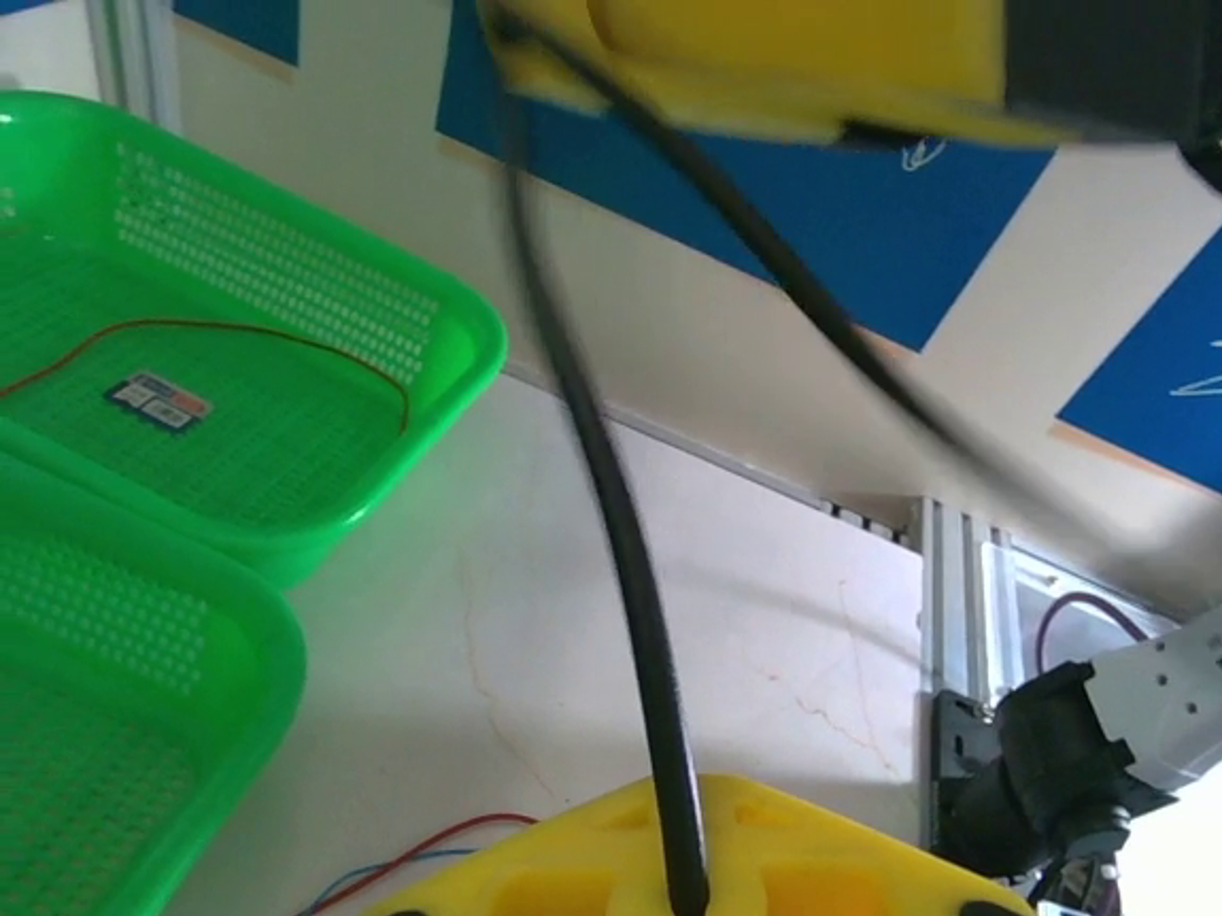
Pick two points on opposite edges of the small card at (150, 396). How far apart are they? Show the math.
Physical size ≈ 5.7 cm
Endpoints: (119, 381), (199, 421)
Size in pixels = √((199 - 119)² + (421 - 381)²) = 89 px
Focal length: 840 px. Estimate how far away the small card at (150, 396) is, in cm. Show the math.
Depth = focal length · physical size / size in pixels = 840 · 5.7 / 89 = 53.8 cm
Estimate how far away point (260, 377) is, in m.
0.57
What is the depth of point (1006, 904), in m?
0.07
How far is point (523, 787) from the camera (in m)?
0.45
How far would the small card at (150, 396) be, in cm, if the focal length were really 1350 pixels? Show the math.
Depth = focal length · physical size / size in pixels = 1350 · 5.7 / 89 = 86.5 cm
